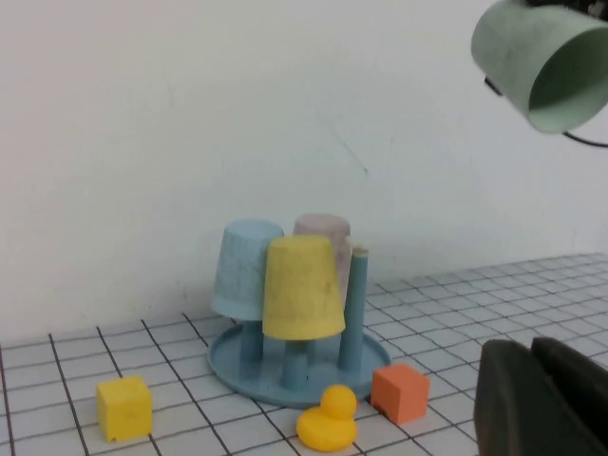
Give me the range from the camera to point (97, 294). Use cm. Round it. 67
Which lies at a shorter distance from the camera: point (549, 321) or point (539, 351)? point (539, 351)
Range to point (239, 189)? Use cm. Round it. 74
Point (283, 260) — depth? Use cm. Round it. 52
